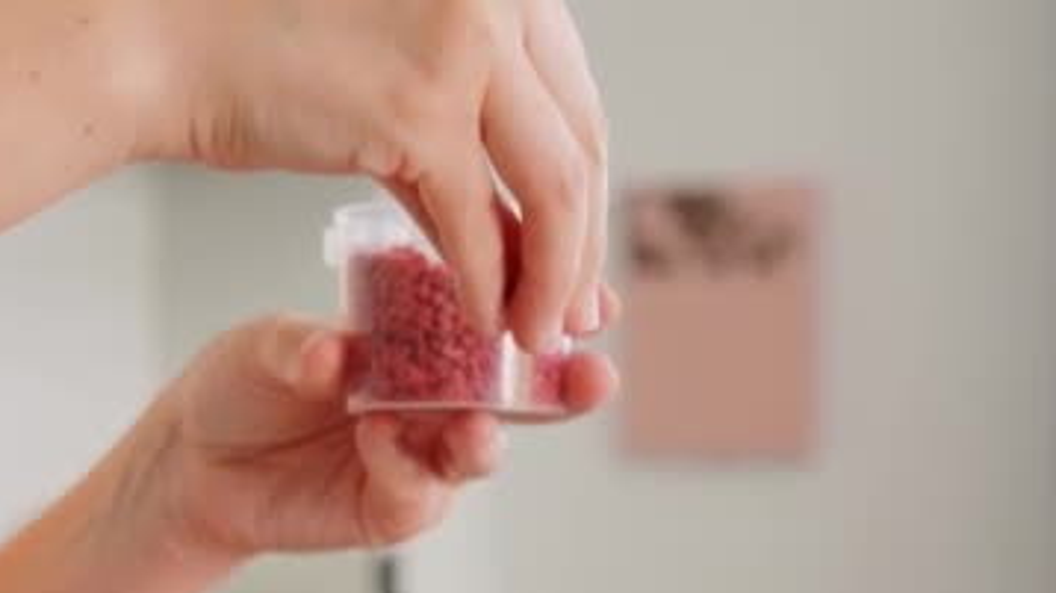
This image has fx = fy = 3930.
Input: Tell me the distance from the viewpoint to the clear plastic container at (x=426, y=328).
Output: Roughly 102.0 centimeters from the viewpoint.
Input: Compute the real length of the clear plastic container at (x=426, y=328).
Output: I'd put the clear plastic container at (x=426, y=328) at 7.2 centimeters.
